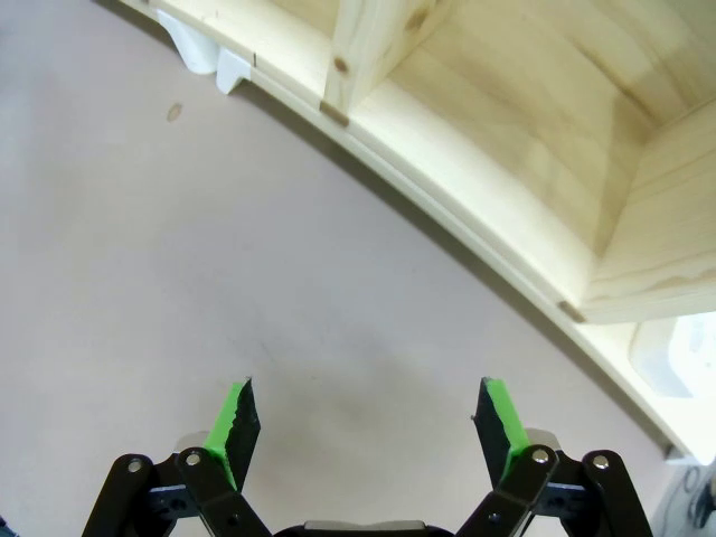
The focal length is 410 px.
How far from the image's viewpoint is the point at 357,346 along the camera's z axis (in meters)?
0.269

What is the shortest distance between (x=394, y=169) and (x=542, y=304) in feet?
0.423

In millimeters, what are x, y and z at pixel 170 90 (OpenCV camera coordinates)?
(-149, -149, 273)

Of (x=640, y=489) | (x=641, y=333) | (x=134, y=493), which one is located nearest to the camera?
(x=134, y=493)

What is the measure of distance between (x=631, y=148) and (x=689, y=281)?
6.33 inches

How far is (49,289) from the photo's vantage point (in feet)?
0.773

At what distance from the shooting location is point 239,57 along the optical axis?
22.9cm

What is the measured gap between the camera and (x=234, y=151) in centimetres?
27.4

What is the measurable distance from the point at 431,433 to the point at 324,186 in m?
0.191

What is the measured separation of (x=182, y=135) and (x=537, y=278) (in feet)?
0.868

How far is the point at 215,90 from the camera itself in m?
0.278

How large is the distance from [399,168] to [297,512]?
23.5 centimetres

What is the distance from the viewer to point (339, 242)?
277 mm

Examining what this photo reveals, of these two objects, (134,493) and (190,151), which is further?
(190,151)

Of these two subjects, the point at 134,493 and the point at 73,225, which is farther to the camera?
the point at 73,225

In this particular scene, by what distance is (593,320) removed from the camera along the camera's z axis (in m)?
0.222

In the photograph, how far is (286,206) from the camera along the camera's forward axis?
275 millimetres

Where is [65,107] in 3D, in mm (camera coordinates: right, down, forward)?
(-248, -144, 256)

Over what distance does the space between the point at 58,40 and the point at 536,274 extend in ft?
1.504

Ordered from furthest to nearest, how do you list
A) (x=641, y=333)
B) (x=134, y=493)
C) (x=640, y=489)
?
(x=640, y=489) → (x=641, y=333) → (x=134, y=493)

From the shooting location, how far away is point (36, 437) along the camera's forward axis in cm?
21.5

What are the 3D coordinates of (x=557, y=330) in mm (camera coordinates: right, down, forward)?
(159, 42, 296)

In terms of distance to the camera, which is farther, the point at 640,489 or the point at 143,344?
the point at 640,489
